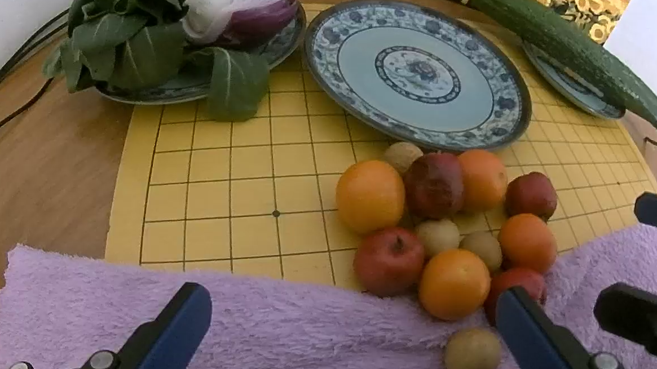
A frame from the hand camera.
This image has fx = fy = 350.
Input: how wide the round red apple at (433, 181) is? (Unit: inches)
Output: Close to 1.1 inches.
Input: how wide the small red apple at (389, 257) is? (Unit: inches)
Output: Close to 1.2 inches.
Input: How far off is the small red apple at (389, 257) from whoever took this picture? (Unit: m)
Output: Somewhere near 0.139 meters.
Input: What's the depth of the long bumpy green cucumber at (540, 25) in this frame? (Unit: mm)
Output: That's 273 millimeters.
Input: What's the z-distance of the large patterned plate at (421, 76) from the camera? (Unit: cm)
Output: About 24.5 centimeters.
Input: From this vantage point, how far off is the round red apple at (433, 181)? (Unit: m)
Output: It's roughly 0.153 meters from the lens.
